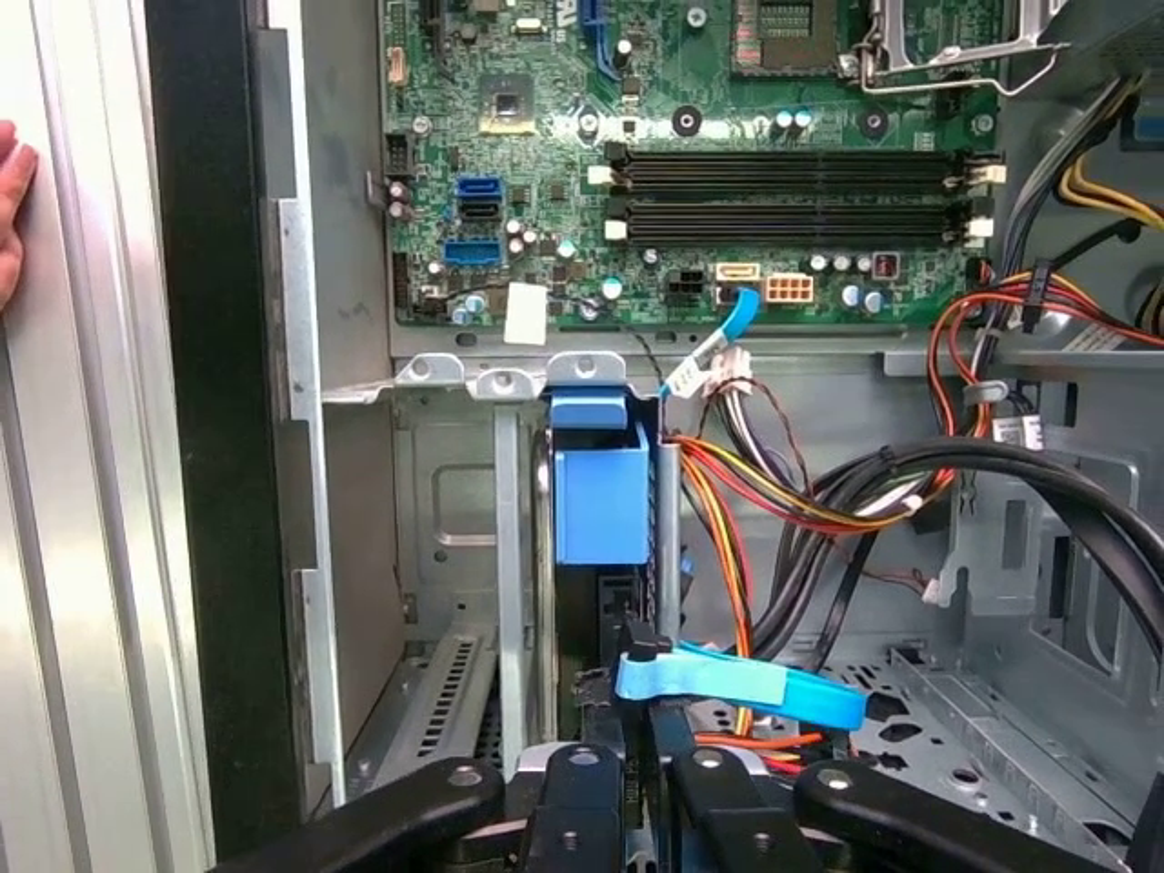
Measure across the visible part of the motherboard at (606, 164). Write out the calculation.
Real size: about 24.2 cm
Opposite edges: (386, 164), (997, 164)
Size in the image = 997 - 386 = 611 px
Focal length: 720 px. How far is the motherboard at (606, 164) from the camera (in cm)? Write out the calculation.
Distance from the camera = focal length * real size / size in the image = 720 * 24.2 / 611 = 28.5 cm
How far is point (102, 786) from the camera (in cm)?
34.5
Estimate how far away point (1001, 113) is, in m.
0.303
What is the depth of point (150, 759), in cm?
34.4
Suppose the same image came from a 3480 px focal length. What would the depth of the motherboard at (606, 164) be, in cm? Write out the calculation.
Distance from the camera = focal length * real size / size in the image = 3480 * 24.2 / 611 = 137.8 cm
